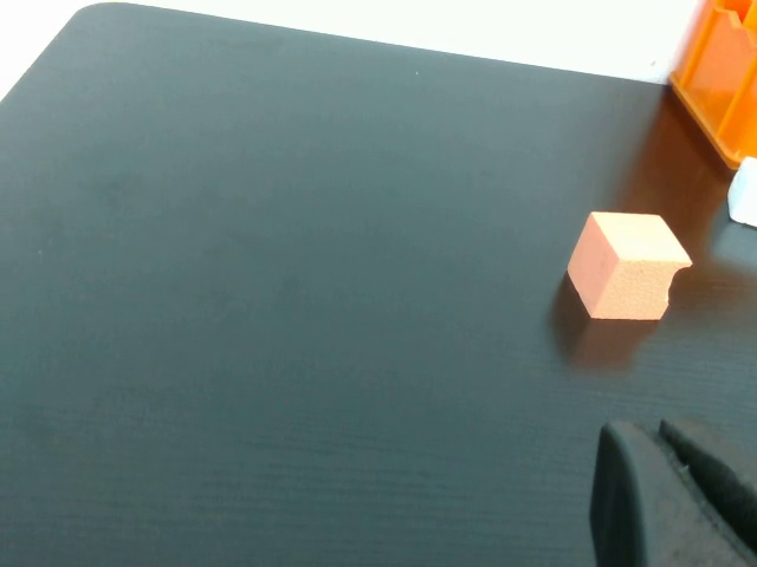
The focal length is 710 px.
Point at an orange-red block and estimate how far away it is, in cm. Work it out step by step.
Pixel: (627, 259)
Edges: (569, 264), (680, 268)
Span in pixels = √((680 − 569)² + (268 − 264)²) = 111 px
True span ≈ 5.3 cm
Depth = focal length × true span ÷ span in pixels = 710 × 5.3 ÷ 111 = 33.9 cm
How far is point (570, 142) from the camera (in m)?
0.477
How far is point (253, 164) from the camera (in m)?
0.398
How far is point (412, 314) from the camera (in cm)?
32.4
